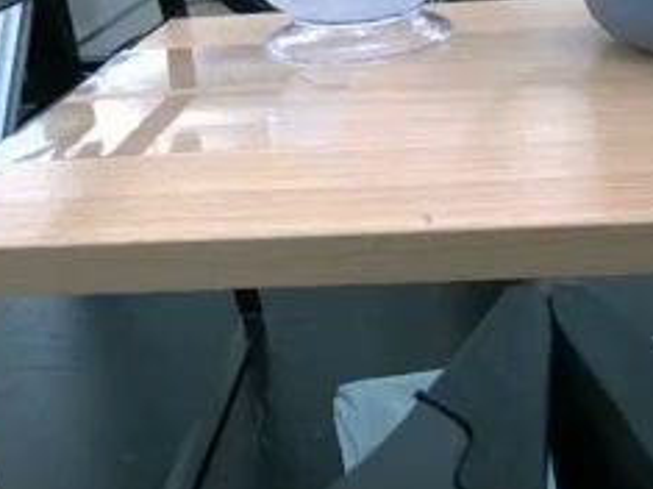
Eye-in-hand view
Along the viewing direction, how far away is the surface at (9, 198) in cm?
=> 22.5
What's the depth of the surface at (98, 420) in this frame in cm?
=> 39.1
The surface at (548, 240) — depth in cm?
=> 17.9
